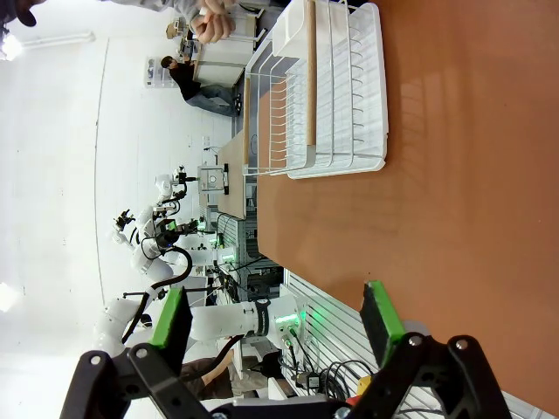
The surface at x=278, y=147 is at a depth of 101.8 centimetres.
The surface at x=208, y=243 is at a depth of 310.8 centimetres.
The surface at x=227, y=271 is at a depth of 225.7 centimetres.
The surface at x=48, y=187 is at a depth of 365.3 centimetres.
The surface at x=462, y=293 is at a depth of 35.3 centimetres.
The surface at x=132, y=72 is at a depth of 402.8 centimetres.
